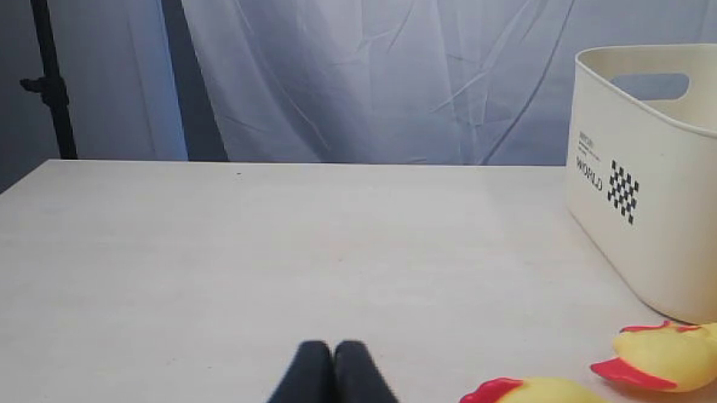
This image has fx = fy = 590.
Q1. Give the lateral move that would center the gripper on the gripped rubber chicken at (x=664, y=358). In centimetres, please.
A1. 19.3 centimeters to the right

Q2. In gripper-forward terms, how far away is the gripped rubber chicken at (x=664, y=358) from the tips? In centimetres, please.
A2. 19.8 centimeters

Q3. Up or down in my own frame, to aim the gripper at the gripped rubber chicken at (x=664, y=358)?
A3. down

